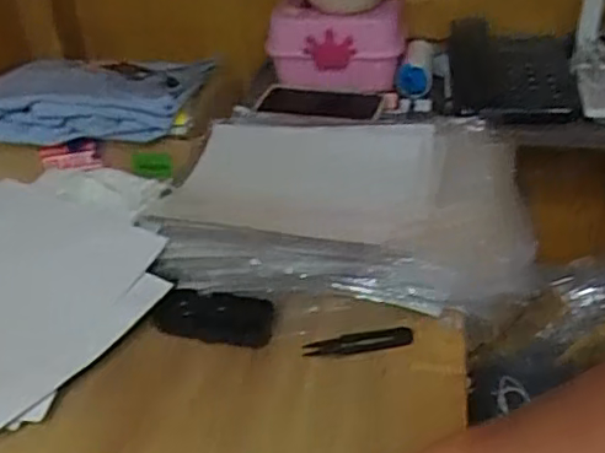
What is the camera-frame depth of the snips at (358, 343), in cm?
65.1
